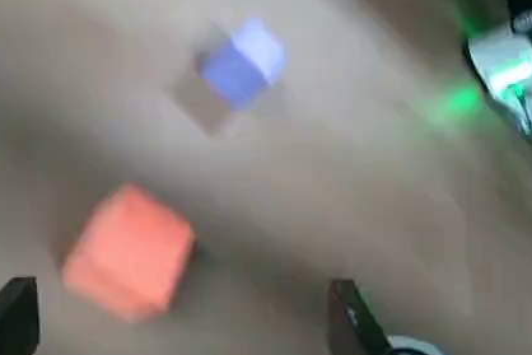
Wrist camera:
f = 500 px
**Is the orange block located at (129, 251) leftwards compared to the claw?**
yes

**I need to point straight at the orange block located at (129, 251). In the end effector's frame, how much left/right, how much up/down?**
Move 2.0 in left and 2.3 in down.

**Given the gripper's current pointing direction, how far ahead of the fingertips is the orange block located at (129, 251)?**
Close to 6.9 in.

